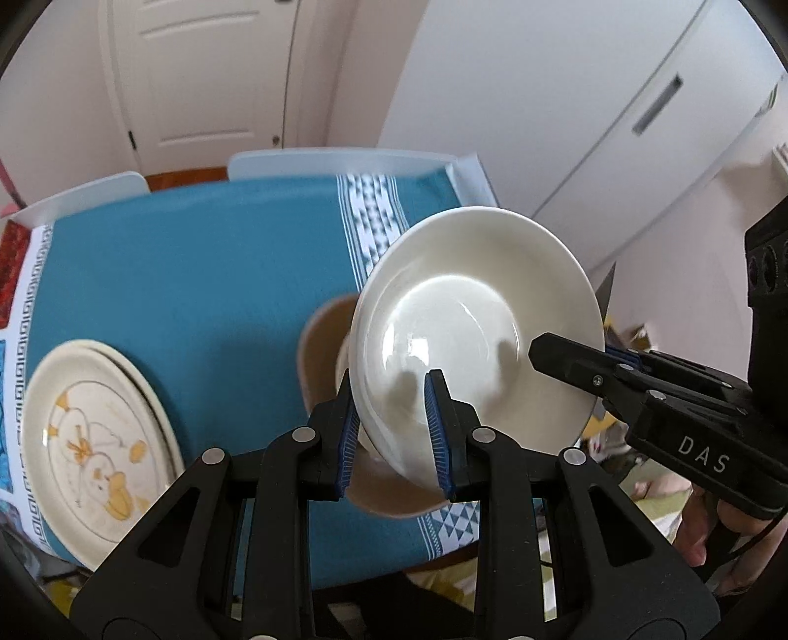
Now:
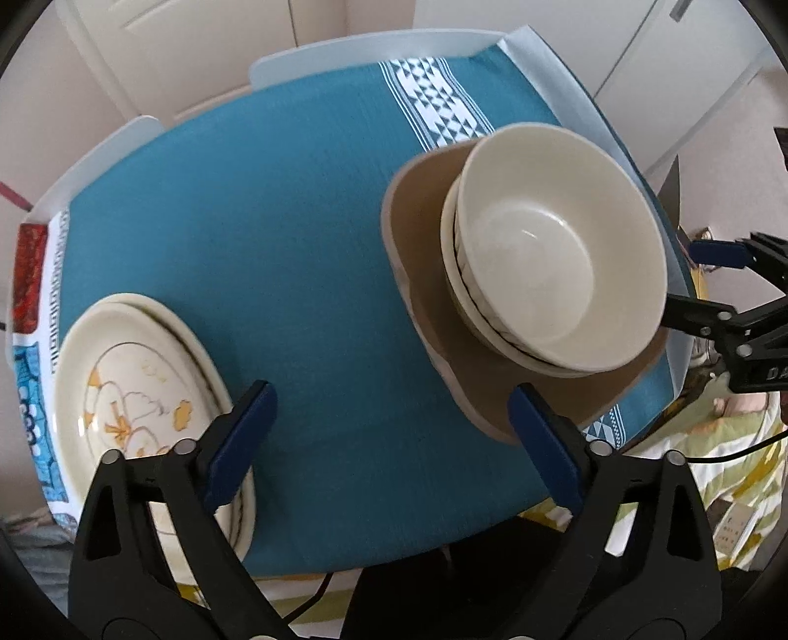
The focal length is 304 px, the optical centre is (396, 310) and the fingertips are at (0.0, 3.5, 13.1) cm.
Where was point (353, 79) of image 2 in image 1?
[311, 190]
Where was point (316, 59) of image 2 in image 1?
[286, 164]
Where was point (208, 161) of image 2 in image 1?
[179, 239]
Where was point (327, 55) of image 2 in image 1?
[295, 162]
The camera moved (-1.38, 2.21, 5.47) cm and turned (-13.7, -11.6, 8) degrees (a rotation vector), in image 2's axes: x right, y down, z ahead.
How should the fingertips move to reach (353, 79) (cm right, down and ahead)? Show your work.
In image 1: (311, 190)
Lens distortion: too large to triangulate
Estimated depth ≈ 20.4 cm
Right of the camera ≈ -3.7 cm
Down from the camera ≈ -19.9 cm
From the fingertips = (right, down, depth) - fingertips = (-3.7, -19.9, 20.4) - (0.0, 3.5, 13.1) = (-3.7, -23.4, 7.3) cm
If I closed now, would that point be between the fingertips? no
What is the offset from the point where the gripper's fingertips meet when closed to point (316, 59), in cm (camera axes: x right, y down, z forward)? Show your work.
In image 1: (286, 164)
Lens distortion: too large to triangulate
Estimated depth ≈ 18.7 cm
Right of the camera ≈ -6.9 cm
Down from the camera ≈ -21.5 cm
From the fingertips = (right, down, depth) - fingertips = (-6.9, -21.5, 18.7) - (0.0, 3.5, 13.1) = (-6.9, -25.0, 5.6) cm
If I closed now, would that point be between the fingertips? no
